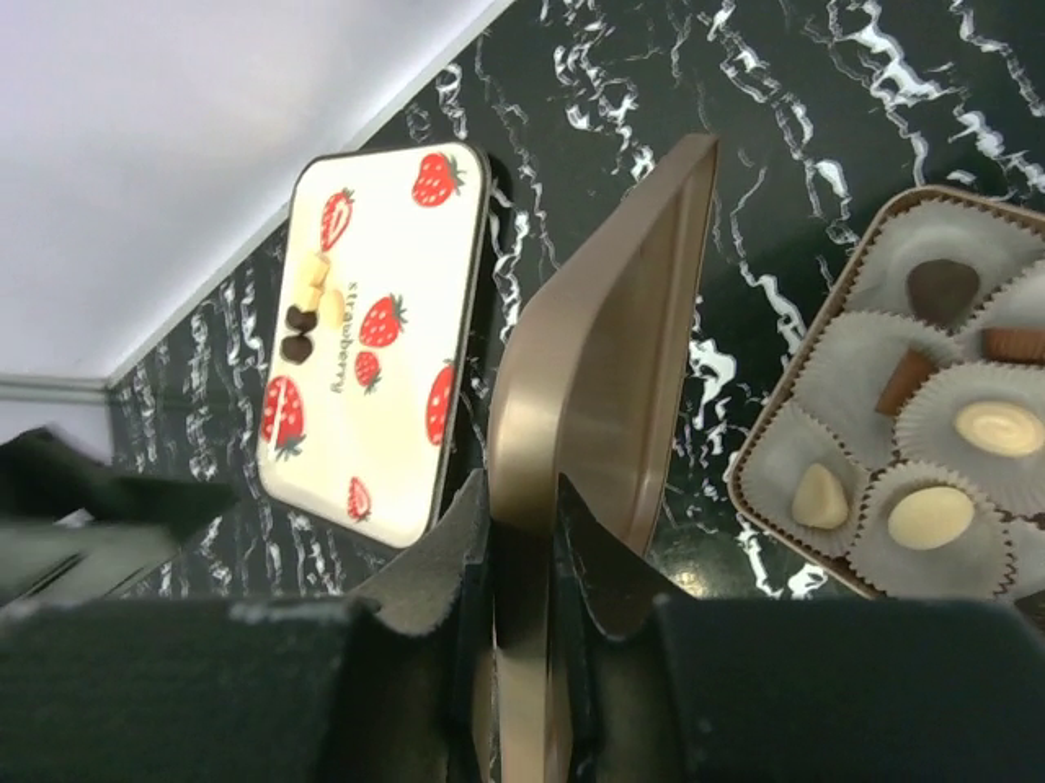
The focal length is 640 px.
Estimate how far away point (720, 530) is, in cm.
39.8
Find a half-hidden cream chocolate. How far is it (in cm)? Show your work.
Position in the image: (1000, 428)
Edge pixels: (993, 452), (1007, 403)
Span in pixels = sqrt((1007 - 993)^2 + (452 - 403)^2) = 51 px
Physical span ≈ 2.4 cm
Depth = focal length * physical span / span in pixels = 640 * 2.4 / 51 = 30.1 cm
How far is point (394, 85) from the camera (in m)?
0.600
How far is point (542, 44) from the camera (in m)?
0.506
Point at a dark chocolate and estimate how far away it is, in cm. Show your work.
Position in the image: (941, 286)
Edge pixels: (924, 320), (954, 262)
Span in pixels = sqrt((954 - 924)^2 + (320 - 262)^2) = 65 px
Physical span ≈ 3.1 cm
Depth = focal length * physical span / span in pixels = 640 * 3.1 / 65 = 30.5 cm
